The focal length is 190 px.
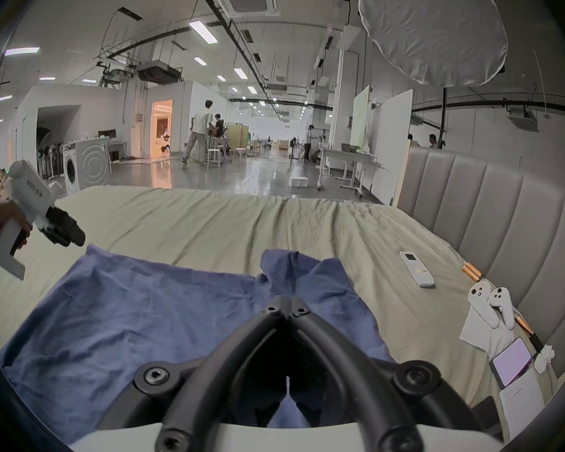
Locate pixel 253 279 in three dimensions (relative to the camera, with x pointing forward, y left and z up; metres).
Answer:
(0.338, 0.053, -0.099)

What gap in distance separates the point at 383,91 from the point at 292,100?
3483 millimetres

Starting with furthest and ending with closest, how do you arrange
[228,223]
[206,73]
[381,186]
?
[206,73], [381,186], [228,223]

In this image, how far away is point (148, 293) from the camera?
0.893ft

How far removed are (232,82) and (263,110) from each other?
1927 mm

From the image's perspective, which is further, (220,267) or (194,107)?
(194,107)

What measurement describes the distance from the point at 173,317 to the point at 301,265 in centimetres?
26.1

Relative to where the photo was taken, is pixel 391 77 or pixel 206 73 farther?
pixel 206 73

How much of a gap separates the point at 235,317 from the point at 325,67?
7.73 meters

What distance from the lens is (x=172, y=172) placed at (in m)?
3.76

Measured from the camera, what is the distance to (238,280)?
33.7 cm

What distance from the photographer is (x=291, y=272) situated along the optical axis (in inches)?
14.35

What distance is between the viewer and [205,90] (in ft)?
19.05

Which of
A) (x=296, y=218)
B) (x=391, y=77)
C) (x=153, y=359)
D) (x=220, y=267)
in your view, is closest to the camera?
(x=153, y=359)

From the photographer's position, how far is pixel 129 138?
494.9 centimetres

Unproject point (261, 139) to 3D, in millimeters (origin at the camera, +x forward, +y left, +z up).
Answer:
(6525, 804, 3205)

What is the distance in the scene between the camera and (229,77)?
5.76 metres

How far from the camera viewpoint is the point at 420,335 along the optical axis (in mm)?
235

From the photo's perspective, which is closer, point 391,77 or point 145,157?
point 391,77

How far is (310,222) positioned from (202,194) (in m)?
0.51

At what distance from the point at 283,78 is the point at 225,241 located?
8096 mm

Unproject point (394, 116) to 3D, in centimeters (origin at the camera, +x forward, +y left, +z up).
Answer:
(223.3, -171.4, 165.5)

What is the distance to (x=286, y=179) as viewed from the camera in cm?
379.4
